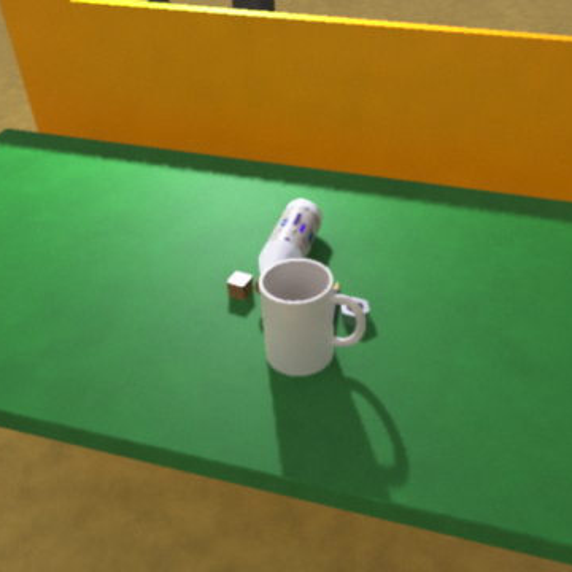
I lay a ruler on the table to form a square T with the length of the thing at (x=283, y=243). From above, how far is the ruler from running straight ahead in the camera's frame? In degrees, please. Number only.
73
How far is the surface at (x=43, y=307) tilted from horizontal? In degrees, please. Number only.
0
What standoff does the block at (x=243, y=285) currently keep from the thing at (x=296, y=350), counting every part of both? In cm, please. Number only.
7.9
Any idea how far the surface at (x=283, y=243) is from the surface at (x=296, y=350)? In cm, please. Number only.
17.9
